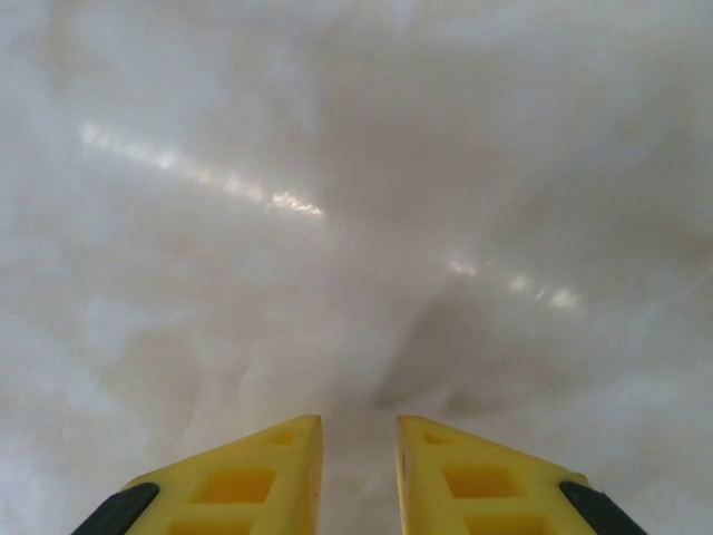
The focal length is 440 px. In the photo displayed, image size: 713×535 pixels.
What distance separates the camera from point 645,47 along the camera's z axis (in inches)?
3.20

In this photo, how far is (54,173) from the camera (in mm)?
91

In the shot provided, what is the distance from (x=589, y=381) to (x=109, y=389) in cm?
10.8

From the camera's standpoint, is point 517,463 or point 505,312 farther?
point 505,312

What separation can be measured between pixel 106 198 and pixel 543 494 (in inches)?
3.81

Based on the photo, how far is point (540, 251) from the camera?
89mm

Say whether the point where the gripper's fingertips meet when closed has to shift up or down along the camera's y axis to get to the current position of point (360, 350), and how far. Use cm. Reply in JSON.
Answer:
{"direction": "up", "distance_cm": 1.8}

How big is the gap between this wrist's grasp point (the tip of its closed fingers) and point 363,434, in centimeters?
0.6

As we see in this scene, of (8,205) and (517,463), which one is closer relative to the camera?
(517,463)

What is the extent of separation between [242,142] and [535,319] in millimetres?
71

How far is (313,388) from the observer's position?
98mm

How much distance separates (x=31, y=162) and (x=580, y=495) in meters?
0.12

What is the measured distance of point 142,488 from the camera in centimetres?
6.3

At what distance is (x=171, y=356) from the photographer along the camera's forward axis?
9.8cm

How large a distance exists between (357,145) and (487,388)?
0.192ft

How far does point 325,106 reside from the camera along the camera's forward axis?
86mm

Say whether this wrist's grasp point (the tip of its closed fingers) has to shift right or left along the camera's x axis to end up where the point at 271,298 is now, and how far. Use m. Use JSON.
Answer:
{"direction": "left", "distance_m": 0.019}

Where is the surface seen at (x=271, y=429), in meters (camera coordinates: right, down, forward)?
(-0.016, 0.030, 0.082)

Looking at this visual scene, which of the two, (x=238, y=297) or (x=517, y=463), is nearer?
(x=517, y=463)

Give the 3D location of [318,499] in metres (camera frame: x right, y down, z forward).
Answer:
(-0.008, 0.046, 0.087)

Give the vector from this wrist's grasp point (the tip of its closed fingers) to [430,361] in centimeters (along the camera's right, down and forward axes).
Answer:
(1.5, -1.6, 0.2)

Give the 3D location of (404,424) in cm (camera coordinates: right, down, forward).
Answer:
(0.9, 2.9, 8.5)

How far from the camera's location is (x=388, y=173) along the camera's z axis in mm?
88

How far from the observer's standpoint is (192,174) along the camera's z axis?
0.295 ft

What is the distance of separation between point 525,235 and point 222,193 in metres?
0.06
